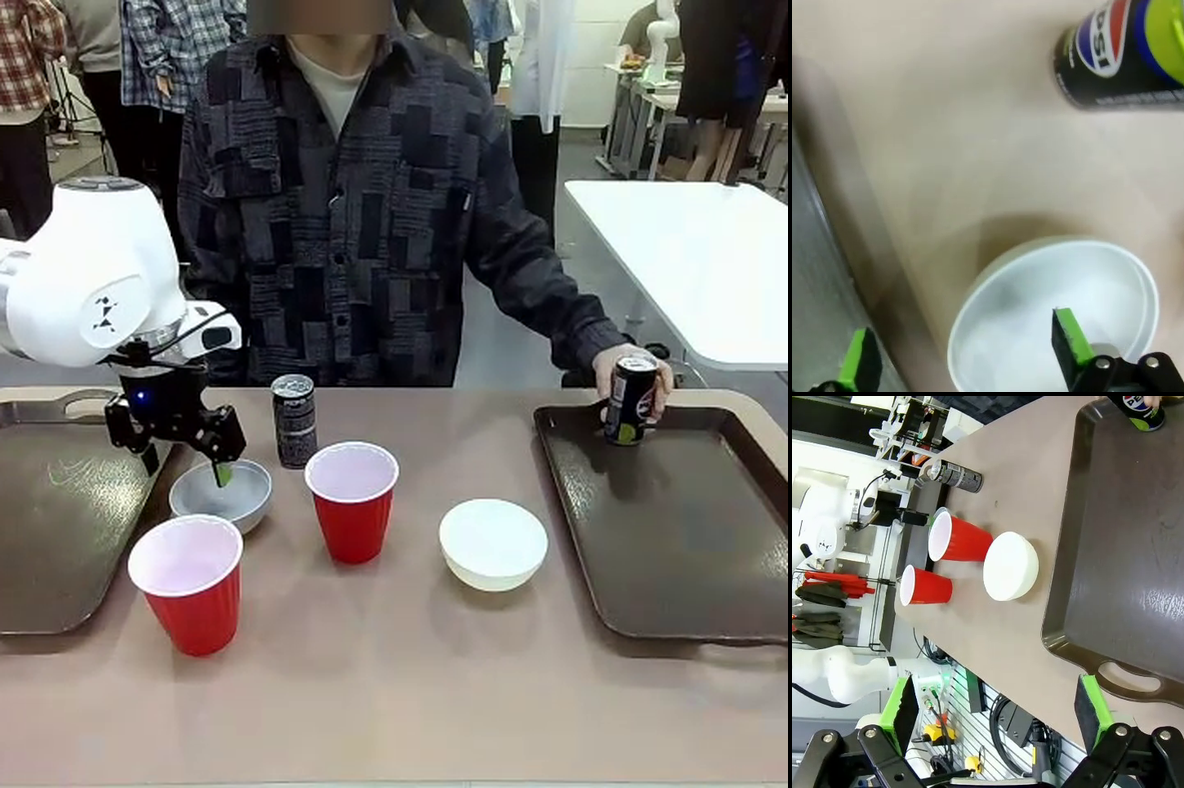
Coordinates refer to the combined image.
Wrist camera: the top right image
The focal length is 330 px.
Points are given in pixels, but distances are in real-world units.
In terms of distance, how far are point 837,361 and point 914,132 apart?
0.157 m

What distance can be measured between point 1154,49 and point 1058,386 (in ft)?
0.599

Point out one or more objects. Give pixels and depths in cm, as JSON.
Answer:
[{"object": "small white bowl", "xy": [1086, 284], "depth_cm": 17.0}, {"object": "dark can", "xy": [1150, 48], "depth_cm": 8.1}]

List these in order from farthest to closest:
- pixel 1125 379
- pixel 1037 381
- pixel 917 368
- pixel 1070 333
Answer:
pixel 917 368 > pixel 1037 381 > pixel 1070 333 > pixel 1125 379

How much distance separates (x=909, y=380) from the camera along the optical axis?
0.198 m

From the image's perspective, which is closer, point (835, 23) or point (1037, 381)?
point (835, 23)

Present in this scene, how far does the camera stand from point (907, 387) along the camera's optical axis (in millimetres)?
197

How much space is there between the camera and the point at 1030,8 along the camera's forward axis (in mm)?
161

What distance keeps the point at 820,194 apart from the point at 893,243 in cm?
4.9

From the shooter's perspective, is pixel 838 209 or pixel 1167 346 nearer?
pixel 838 209

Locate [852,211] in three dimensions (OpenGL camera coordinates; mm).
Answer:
(-74, -8, -170)

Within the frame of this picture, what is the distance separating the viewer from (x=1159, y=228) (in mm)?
199

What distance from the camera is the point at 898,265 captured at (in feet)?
0.591

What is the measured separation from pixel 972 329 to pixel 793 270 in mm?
110

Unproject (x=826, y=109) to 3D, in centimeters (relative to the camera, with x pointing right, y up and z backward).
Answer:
(-8.4, 4.7, -15.7)

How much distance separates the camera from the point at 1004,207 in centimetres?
18.1

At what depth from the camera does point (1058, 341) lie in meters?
0.122

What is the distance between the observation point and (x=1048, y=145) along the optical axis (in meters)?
0.178
